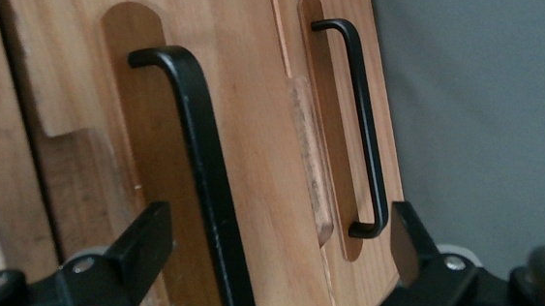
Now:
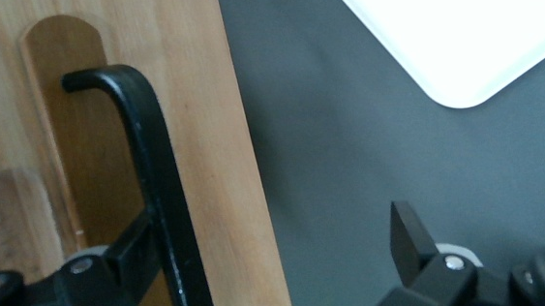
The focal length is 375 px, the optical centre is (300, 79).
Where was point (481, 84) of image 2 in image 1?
out of view
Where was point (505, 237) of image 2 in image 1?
out of view
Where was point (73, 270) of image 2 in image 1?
on the gripper
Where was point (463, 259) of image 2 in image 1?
on the gripper
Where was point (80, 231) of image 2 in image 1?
moved
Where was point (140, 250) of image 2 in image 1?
on the gripper
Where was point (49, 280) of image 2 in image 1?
on the gripper
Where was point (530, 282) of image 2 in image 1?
on the gripper
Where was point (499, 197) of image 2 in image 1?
out of view
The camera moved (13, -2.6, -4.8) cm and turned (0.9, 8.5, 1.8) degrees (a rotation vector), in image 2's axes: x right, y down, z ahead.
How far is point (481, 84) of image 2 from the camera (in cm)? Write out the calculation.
In image 1: out of view, so can't triangulate
Depth by eye: about 32.9 cm
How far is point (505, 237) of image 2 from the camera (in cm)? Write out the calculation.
In image 1: out of view, so can't triangulate
Depth by eye: about 34.5 cm
